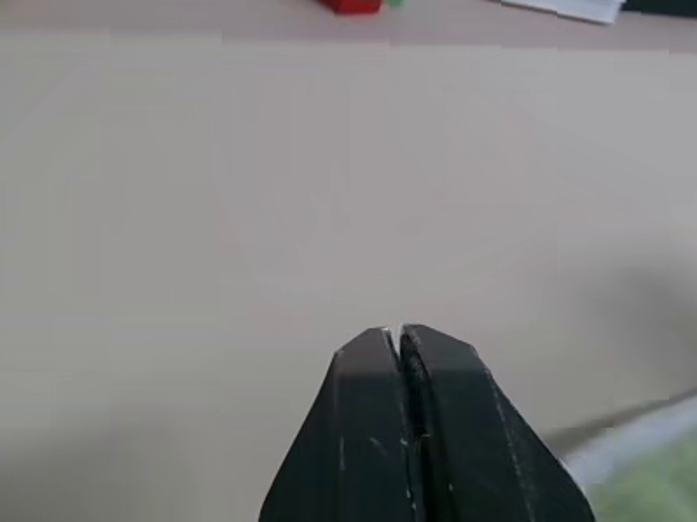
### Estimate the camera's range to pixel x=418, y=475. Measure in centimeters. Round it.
7 cm, roughly.

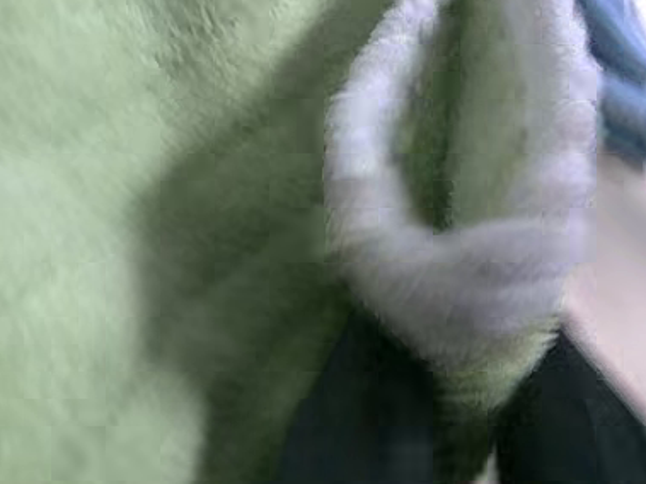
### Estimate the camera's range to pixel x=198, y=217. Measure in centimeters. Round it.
9 cm, roughly.

